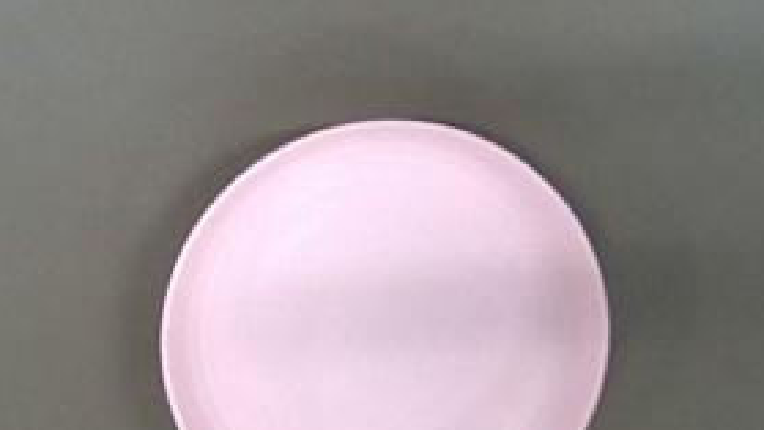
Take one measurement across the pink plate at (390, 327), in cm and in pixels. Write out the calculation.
Real size: about 19.8 cm
Opposite edges: (162, 338), (606, 338)
Apparent size = 606 - 162 = 444 px
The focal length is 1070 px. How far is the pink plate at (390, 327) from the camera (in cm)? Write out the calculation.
Depth = focal length * real size / apparent size = 1070 * 19.8 / 444 = 47.7 cm
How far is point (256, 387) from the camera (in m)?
0.490
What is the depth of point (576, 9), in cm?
46.8
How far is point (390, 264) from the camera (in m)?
0.484
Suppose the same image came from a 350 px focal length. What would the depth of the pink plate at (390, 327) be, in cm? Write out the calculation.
Depth = focal length * real size / apparent size = 350 * 19.8 / 444 = 15.6 cm
